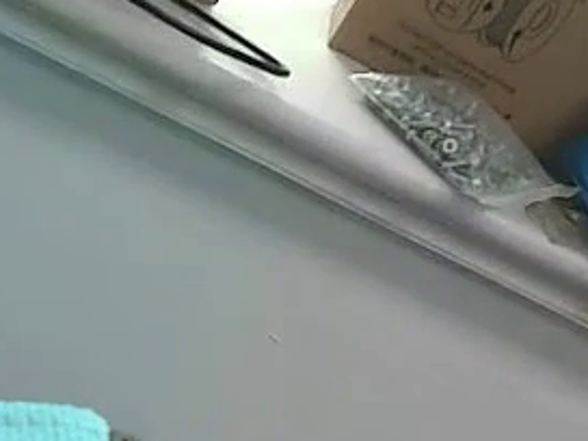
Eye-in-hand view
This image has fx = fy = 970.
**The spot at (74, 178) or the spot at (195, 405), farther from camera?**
As for the spot at (74, 178) and the spot at (195, 405), the farther away is the spot at (195, 405).

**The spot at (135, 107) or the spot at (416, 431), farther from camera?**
As for the spot at (135, 107) and the spot at (416, 431), the farther away is the spot at (416, 431).

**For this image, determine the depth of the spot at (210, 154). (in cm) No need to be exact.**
The spot at (210, 154) lies at roughly 41cm from the camera.

